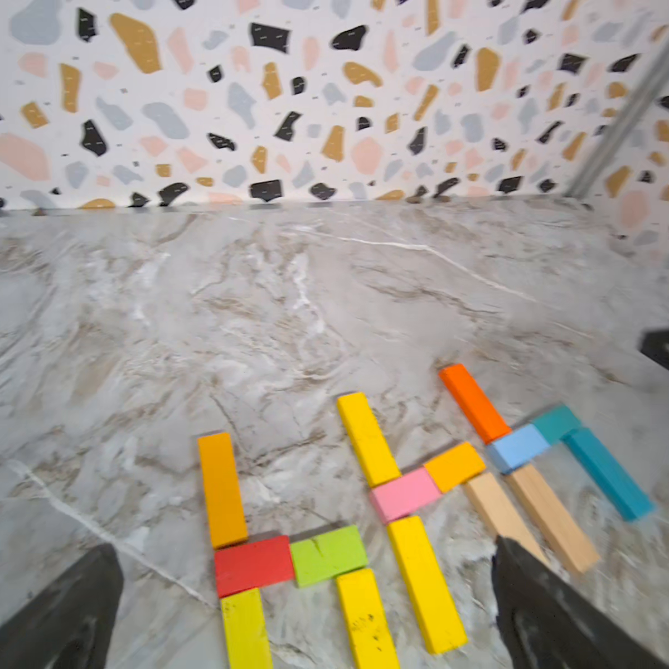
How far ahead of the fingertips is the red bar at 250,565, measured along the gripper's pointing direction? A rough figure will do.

0.13 m

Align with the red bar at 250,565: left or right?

left

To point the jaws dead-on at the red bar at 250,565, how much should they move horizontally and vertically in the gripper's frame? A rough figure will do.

left 0.04 m, down 0.19 m

